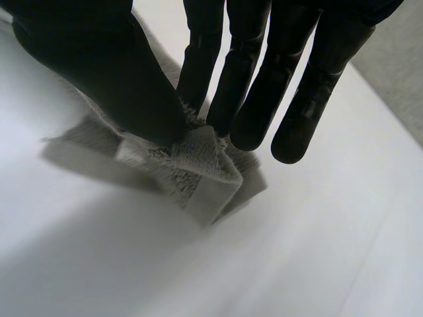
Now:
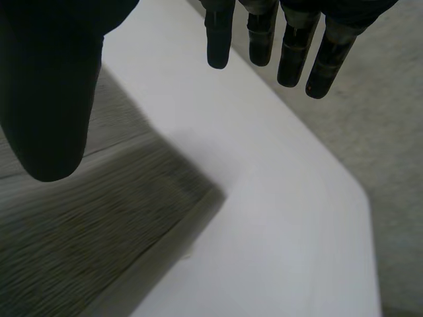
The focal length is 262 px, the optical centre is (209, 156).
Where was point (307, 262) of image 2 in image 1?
[347, 267]
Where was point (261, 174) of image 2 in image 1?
[312, 165]
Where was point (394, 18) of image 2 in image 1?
out of view
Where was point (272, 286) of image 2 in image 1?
[298, 286]
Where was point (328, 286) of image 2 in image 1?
[369, 297]
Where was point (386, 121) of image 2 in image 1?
out of view
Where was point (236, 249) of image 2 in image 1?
[265, 244]
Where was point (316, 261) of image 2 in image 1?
[360, 268]
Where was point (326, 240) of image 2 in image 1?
[380, 246]
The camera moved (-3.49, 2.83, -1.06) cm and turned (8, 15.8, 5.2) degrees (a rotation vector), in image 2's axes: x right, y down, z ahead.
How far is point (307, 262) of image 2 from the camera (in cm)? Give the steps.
Match in image 1: (347, 267)
Lens distortion: small
Without the rotation = (347, 267) rotated by (-8, -15.8, -5.2) degrees = (281, 289)
Shift in y = 289 - 262 = 27 px
Pixels from centre = 289 - 156 = 133 px
Depth = (focal length * move down - pixels from centre * move ahead) / shift = (262 * 2.83 - 133 * (-1.06)) / 27 = (741.46 - (-140.98)) / 27 = 882.44 / 27 = 32.7 cm
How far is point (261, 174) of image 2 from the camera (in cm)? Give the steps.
Match in image 1: (312, 165)
Lens distortion: small
Without the rotation = (312, 165) rotated by (-8, -15.8, -5.2) degrees = (238, 195)
Shift in x = 238 - 261 = -23 px
Pixels from centre = 238 - 209 = 29 px
Depth = (focal length * move right - pixels from centre * move ahead) / shift = (262 * (-3.49) - 29 * (-1.06)) / (-23) = (-914.38 - (-30.74)) / (-23) = -883.64 / (-23) = 38.4 cm
